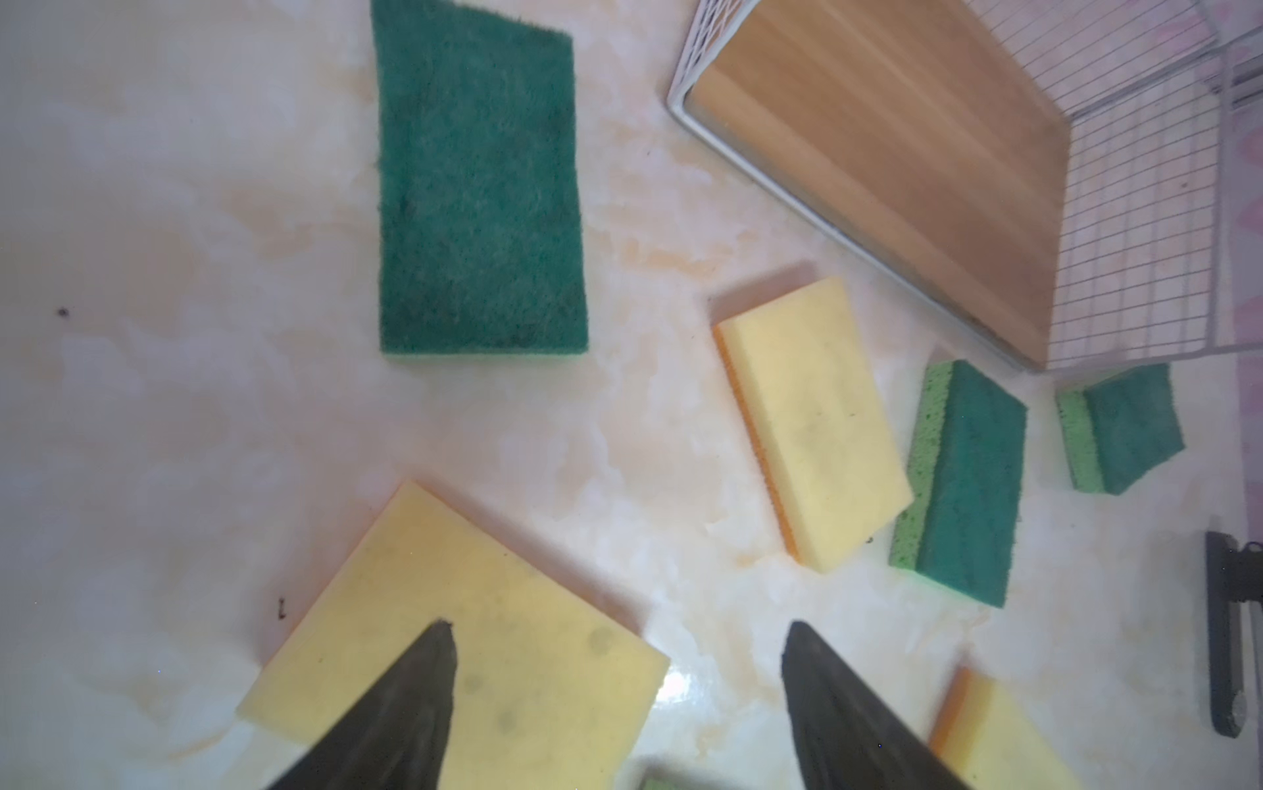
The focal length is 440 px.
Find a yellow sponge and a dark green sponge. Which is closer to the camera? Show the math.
Yellow sponge: at (791, 349), depth ≈ 20.0 cm
Dark green sponge: at (1120, 423), depth ≈ 30.8 cm
Compare the depths: 20.0 < 30.8
Closer: yellow sponge
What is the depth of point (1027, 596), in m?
0.288
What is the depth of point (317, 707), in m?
0.126
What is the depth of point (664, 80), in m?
0.210
